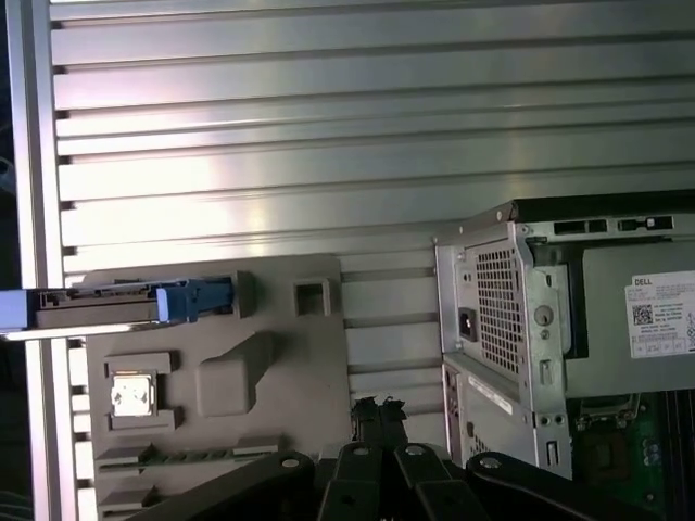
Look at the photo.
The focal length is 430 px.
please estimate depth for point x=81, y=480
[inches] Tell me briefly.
The camera sees point x=81, y=480 at a depth of 14.3 inches.

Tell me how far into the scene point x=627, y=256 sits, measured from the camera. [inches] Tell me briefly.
From the lens, point x=627, y=256 is about 8.6 inches away.

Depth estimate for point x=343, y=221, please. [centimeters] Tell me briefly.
In this image, the depth of point x=343, y=221 is roughly 37.3 centimeters.

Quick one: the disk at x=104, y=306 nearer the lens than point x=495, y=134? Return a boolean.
true

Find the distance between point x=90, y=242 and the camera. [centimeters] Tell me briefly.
In this image, the depth of point x=90, y=242 is roughly 36.7 centimeters.

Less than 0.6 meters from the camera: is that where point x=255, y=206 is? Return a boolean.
true

